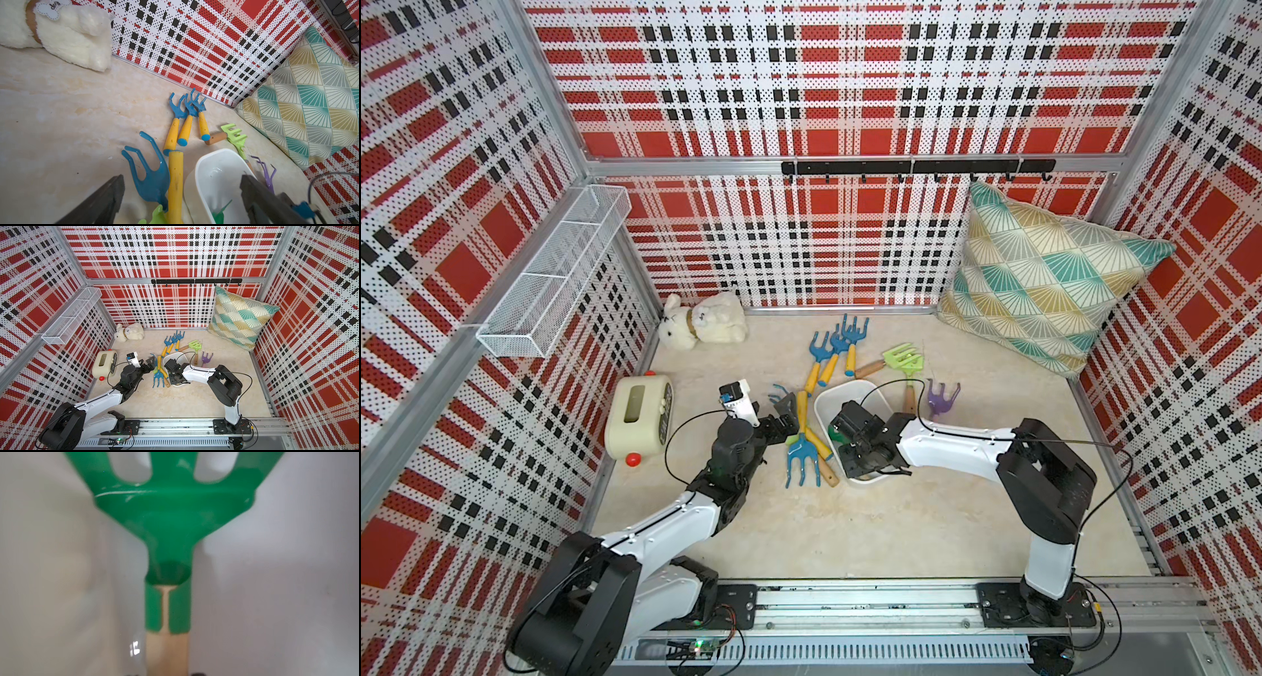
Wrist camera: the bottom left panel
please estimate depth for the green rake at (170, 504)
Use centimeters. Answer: Approximately 8.4 cm.
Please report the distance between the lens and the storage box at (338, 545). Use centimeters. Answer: The storage box at (338, 545) sits about 9.8 cm away.
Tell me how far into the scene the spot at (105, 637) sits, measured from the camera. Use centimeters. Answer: Around 11.3 cm.
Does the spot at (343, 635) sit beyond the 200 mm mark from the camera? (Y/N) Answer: N
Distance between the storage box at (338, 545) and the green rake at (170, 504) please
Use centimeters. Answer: About 7.2 cm, straight-line.
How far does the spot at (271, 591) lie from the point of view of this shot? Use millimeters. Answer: Approximately 103 mm.
